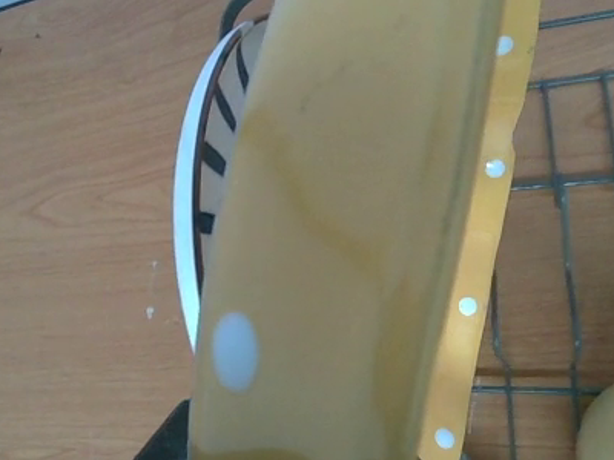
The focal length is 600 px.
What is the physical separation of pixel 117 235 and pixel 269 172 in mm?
398

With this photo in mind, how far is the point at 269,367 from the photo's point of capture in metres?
0.06

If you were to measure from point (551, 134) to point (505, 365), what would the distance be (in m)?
0.13

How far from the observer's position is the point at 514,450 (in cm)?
32.0

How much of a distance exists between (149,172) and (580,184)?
28.5cm

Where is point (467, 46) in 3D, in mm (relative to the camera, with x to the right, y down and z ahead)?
(15, -18, 59)

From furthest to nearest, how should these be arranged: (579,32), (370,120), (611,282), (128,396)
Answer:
(128,396)
(579,32)
(611,282)
(370,120)

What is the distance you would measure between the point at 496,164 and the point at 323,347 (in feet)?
0.52

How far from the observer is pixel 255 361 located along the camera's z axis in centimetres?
6.3

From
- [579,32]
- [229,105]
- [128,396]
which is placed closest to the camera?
[229,105]

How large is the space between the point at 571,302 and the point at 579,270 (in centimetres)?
1.8

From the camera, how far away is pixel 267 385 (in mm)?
63

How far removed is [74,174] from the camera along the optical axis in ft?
1.52

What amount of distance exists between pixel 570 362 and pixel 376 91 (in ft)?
0.99

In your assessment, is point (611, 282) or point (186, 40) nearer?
point (611, 282)

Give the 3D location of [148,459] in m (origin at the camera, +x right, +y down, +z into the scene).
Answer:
(-0.019, 0.027, 0.070)

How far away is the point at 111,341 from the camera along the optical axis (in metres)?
0.42

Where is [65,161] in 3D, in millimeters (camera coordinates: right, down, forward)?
(-194, -55, 469)

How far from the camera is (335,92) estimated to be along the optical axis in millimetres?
61

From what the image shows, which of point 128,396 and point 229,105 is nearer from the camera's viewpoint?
point 229,105

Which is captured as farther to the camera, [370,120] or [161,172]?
[161,172]

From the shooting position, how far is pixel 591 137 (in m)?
0.34

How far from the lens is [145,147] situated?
0.44 meters
